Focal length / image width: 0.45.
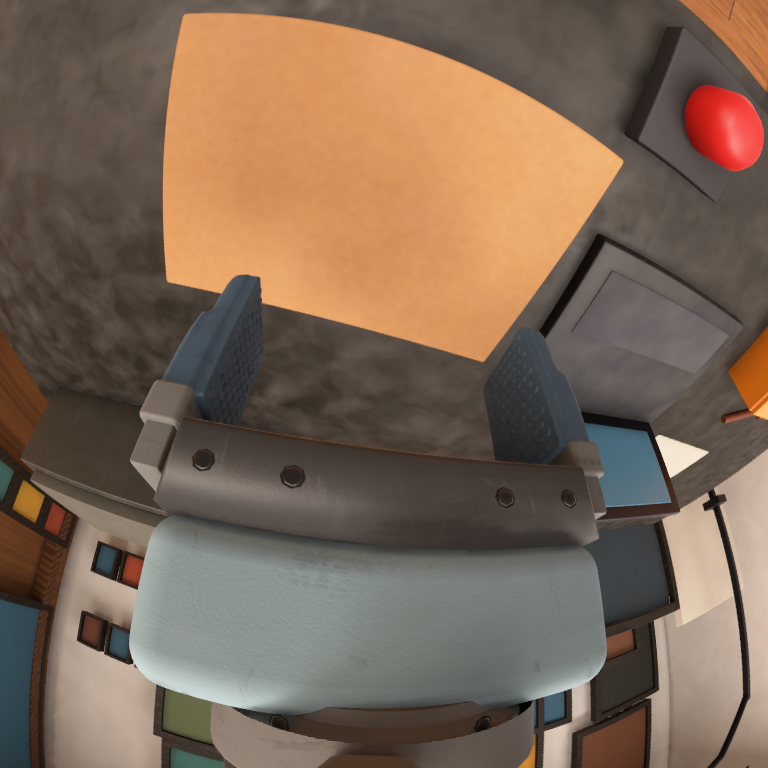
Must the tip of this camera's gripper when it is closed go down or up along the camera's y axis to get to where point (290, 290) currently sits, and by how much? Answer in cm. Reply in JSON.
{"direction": "up", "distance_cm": 3.7}

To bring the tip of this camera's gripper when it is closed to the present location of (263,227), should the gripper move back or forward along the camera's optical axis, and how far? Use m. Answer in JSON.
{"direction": "forward", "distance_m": 0.031}

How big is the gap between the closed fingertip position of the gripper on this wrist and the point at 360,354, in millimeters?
202

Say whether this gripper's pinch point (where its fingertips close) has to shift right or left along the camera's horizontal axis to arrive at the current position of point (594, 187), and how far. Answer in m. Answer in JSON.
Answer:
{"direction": "right", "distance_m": 0.105}

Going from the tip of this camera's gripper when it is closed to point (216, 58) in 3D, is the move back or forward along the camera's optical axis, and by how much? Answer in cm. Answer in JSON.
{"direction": "back", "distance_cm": 3.9}

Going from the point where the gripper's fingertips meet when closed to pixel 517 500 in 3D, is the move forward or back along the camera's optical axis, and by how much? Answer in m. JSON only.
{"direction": "back", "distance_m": 0.063}

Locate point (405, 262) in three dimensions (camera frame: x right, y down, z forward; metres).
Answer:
(0.011, -0.065, 0.178)

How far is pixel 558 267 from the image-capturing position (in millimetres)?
246

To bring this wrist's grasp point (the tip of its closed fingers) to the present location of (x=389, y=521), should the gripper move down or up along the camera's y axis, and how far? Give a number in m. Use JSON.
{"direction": "down", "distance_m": 0.043}

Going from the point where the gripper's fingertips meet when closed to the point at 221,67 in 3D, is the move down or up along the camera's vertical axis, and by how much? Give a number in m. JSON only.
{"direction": "up", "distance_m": 0.120}

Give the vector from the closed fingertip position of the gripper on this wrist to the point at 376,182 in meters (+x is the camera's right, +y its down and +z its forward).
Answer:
(-0.004, -0.076, 0.014)

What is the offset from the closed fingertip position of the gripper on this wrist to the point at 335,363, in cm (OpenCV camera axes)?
(-4.9, -0.3, 21.1)

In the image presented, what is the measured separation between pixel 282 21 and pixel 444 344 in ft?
0.667

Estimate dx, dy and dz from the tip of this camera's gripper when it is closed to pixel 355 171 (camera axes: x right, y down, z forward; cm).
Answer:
(-1.4, -8.0, 0.9)

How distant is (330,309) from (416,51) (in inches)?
5.84

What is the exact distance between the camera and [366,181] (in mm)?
143

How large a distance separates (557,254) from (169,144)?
21.2cm

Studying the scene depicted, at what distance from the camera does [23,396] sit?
1172mm

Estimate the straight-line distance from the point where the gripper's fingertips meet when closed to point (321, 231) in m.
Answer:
0.077

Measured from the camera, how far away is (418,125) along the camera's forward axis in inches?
4.79
